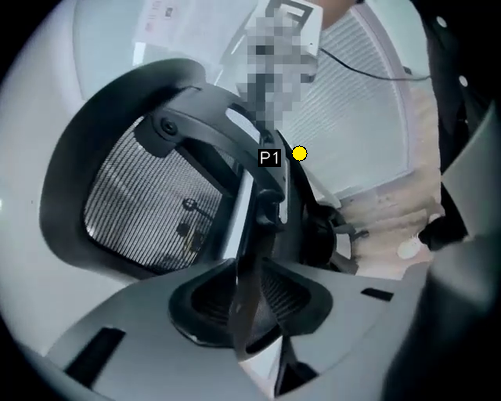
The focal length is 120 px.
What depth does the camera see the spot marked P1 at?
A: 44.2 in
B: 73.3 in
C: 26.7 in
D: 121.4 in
C
